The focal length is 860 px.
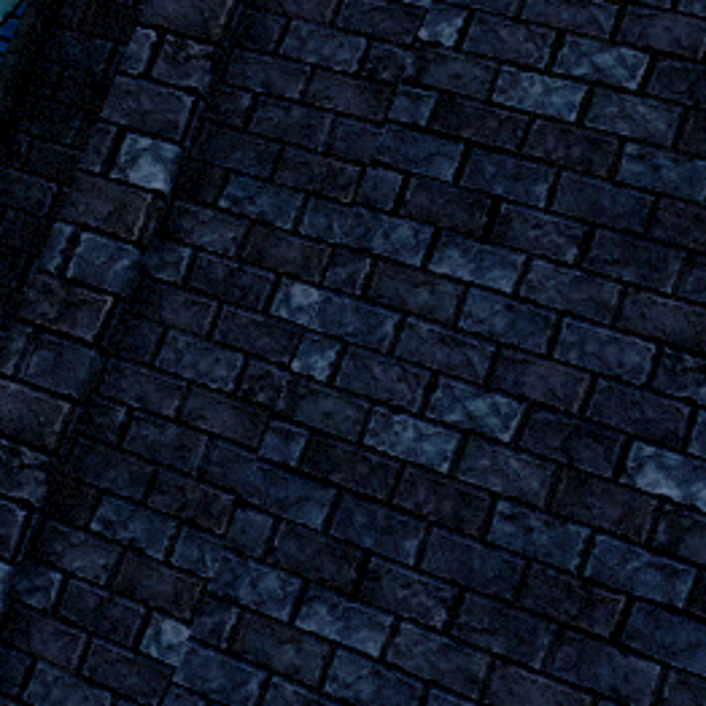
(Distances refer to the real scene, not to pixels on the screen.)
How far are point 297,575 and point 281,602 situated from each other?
126 millimetres

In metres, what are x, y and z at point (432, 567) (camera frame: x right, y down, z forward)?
(0.29, 0.85, 3.41)

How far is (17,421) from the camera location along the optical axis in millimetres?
3478

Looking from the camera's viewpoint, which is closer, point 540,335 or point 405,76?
point 540,335

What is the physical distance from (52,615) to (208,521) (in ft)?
2.52

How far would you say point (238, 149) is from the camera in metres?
3.88

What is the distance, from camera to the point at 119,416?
11.7 ft

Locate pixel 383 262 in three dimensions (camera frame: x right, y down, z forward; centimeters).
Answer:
(10, -36, 374)

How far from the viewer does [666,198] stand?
381cm

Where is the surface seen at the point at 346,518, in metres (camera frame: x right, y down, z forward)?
(-0.05, 0.68, 3.46)

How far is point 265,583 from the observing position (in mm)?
3383

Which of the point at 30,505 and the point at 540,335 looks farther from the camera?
the point at 540,335

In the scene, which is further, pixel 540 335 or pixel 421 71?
pixel 421 71

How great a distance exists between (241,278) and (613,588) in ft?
6.29

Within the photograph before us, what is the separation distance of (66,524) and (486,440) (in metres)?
1.75

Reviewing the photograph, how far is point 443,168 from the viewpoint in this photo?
385cm

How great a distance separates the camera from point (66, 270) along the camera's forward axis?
12.0 feet

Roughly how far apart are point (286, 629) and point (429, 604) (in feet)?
1.85

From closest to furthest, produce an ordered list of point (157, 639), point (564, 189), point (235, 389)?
point (157, 639) → point (235, 389) → point (564, 189)

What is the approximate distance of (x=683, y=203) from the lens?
3.81m

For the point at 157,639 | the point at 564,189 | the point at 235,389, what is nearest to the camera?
the point at 157,639

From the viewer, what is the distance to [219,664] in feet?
10.8

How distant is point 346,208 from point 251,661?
6.31ft
